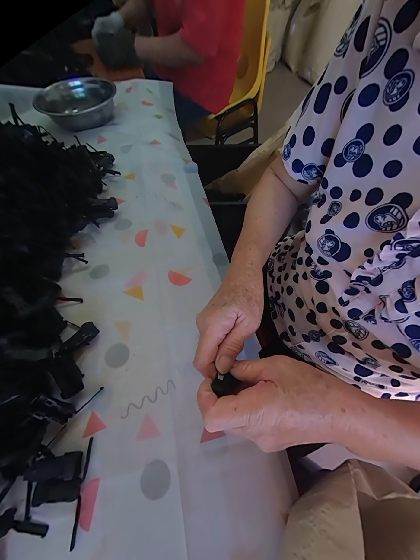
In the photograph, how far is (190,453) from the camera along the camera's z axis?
226mm

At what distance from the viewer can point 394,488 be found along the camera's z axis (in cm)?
20.6

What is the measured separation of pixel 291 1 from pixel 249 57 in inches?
54.35

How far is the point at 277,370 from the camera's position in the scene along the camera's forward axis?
0.592ft

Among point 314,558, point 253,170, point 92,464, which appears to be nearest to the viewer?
point 314,558

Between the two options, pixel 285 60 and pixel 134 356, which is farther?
pixel 285 60

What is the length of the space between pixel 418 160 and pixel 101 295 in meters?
0.387

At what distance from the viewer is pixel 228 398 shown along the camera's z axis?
163mm

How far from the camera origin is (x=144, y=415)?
24.6cm

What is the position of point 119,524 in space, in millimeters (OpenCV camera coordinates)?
(-90, 243, 201)

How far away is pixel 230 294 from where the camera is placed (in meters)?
0.218

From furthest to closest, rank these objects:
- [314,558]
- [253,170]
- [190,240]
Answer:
[253,170], [190,240], [314,558]

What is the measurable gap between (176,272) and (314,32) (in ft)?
7.043

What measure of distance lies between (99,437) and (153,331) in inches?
5.19

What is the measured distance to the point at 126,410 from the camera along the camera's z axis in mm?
249

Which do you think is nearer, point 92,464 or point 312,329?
point 92,464

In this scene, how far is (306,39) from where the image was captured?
58.94 inches

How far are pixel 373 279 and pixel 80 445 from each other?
0.371 meters

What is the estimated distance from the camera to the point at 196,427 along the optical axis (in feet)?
0.773

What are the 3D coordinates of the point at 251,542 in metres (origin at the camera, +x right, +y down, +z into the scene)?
(0.039, 0.249, 0.191)

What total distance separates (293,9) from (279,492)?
107.11 inches

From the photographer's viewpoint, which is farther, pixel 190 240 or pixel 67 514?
pixel 190 240

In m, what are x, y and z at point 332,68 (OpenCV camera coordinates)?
(0.124, -0.215, 0.206)
